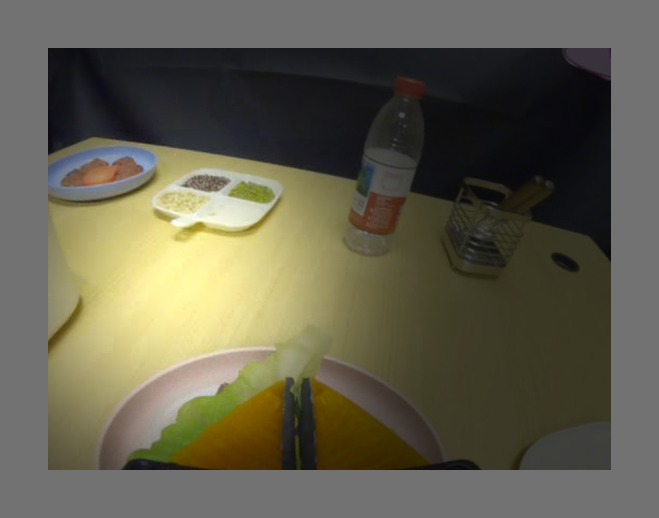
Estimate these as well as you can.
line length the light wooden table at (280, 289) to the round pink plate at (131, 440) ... 22.4 centimetres
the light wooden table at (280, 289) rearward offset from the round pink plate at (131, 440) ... 18.9 centimetres
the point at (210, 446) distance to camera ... 8.6 centimetres
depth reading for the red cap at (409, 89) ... 29.6 centimetres
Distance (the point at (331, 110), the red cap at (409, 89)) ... 38.9 centimetres
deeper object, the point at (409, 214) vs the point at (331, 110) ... The point at (331, 110)
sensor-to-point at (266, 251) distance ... 40.0 centimetres
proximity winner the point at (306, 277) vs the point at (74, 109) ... The point at (306, 277)
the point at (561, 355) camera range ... 28.7 centimetres
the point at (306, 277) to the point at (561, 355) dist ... 29.5 centimetres
